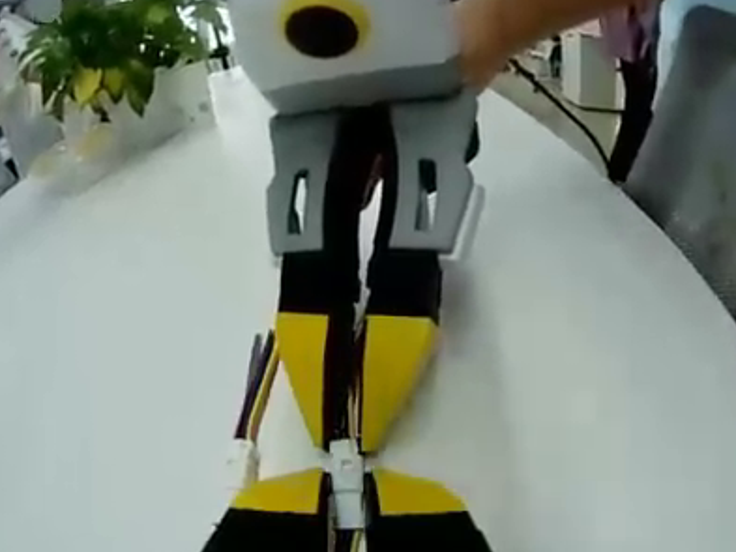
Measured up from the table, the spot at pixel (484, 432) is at 0 millimeters.
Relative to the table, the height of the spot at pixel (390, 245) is 57 millimeters.
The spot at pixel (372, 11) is 130 millimeters above the table.
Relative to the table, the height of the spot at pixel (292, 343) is 34 millimeters.
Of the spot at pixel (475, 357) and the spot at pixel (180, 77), the spot at pixel (180, 77) is higher.
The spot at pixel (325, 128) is 87 millimeters above the table.
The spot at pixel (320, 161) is 77 millimeters above the table.
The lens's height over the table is 130 millimeters.
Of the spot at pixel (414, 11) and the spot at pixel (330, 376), the spot at pixel (414, 11) is higher.
